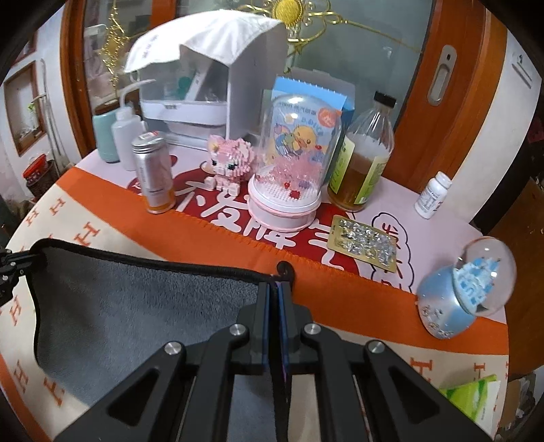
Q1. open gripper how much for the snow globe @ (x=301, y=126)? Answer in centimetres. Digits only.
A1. 10.0

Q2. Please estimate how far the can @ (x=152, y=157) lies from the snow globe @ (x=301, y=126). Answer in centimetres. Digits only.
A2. 18.4

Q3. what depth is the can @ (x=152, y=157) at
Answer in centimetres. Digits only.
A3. 21.6

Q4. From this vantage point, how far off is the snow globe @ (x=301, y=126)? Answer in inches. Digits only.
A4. 8.2

